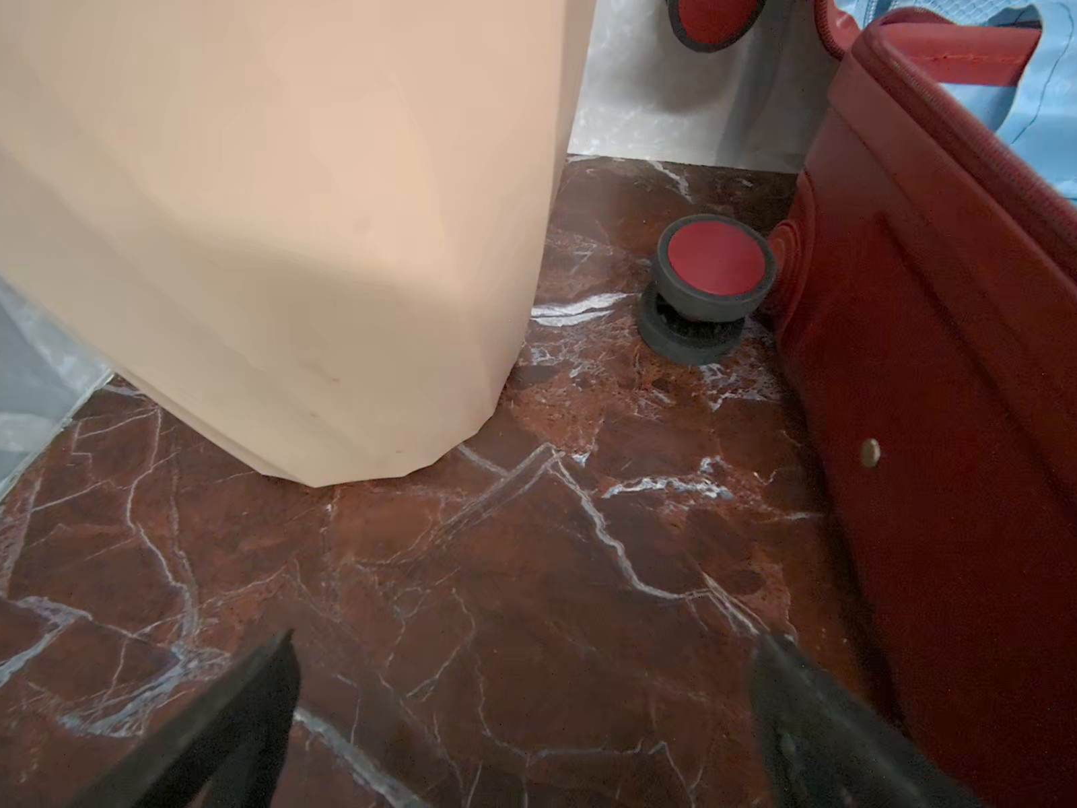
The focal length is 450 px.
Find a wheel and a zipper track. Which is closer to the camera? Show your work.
Wheel: pixel (684, 341), depth: about 23.1 cm
Zipper track: pixel (1007, 170), depth: about 10.6 cm
Depths: 10.6 < 23.1
Closer: zipper track
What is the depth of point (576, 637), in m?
0.160
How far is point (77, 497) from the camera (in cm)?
18.7
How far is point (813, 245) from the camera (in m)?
0.195
